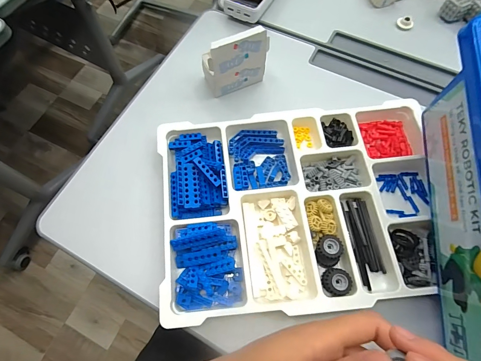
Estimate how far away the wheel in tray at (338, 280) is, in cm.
34.4
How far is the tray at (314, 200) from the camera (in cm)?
38.3
